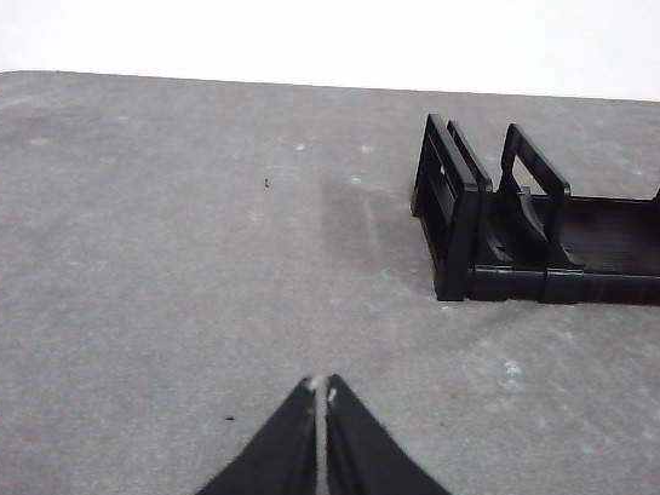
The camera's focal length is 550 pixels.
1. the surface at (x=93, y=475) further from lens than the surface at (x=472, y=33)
no
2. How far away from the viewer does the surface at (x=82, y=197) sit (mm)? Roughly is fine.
The surface at (x=82, y=197) is at a depth of 422 mm.
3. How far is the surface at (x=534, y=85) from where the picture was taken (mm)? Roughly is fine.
The camera sees the surface at (x=534, y=85) at a depth of 722 mm.
